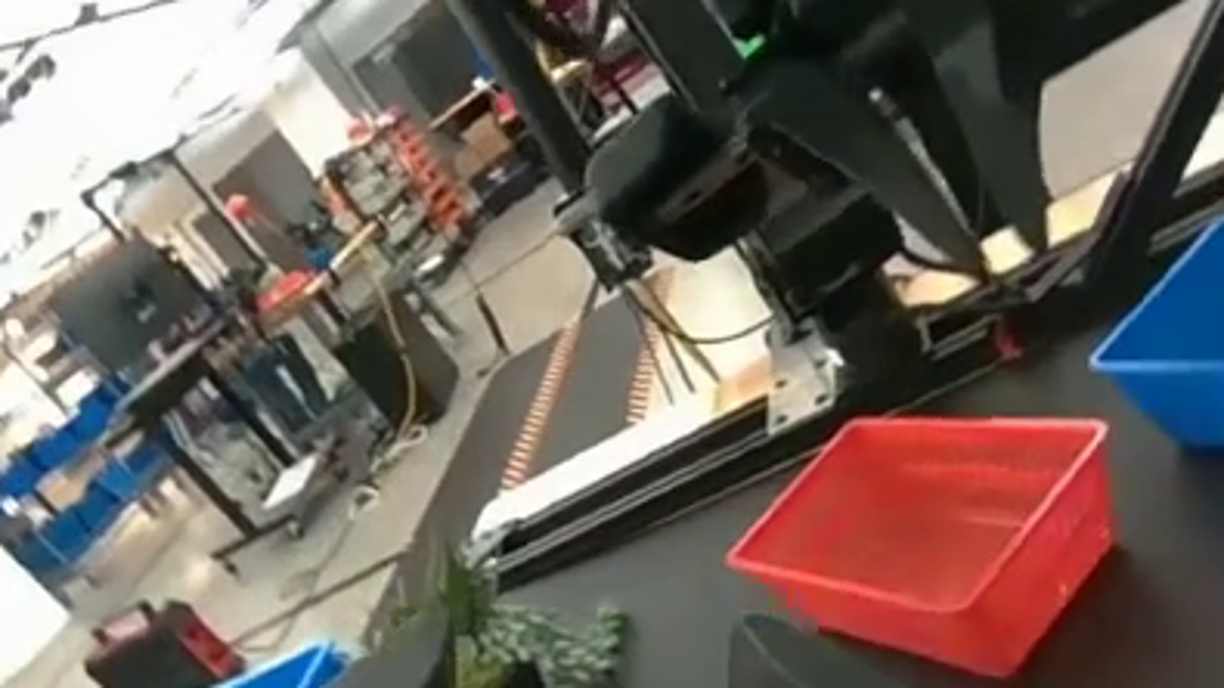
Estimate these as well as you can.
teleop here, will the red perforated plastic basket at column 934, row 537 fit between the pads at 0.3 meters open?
yes
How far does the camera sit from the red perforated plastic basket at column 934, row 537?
0.513 meters or so.
